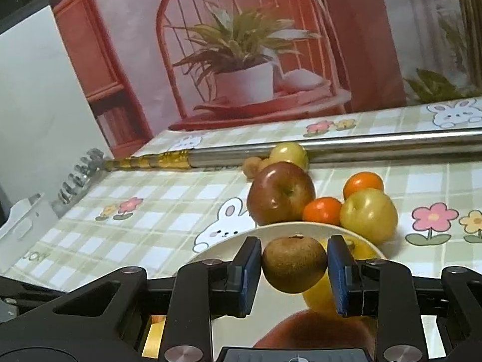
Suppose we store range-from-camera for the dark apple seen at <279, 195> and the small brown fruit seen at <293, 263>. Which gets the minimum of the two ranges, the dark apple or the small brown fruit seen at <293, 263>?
The small brown fruit.
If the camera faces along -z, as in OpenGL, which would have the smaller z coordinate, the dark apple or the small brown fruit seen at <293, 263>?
The dark apple.
